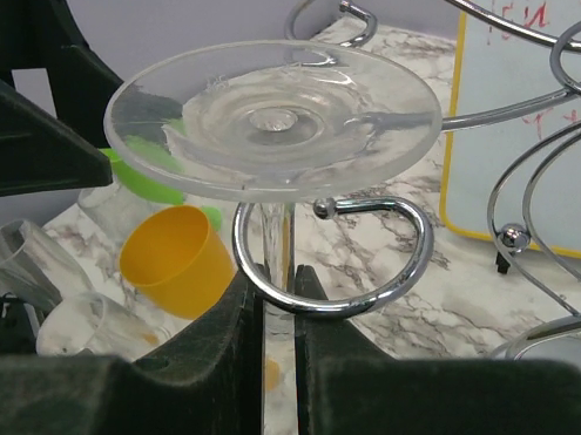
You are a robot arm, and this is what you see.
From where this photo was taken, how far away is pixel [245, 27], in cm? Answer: That's 86.8 cm.
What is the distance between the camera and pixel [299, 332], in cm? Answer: Estimated at 8.9 cm.
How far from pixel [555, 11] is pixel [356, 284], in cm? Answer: It's about 30.9 cm.
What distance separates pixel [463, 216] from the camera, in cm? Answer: Depth: 45.4 cm.
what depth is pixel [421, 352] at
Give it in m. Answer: About 0.418 m from the camera.
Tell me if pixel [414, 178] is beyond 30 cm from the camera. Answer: Yes.
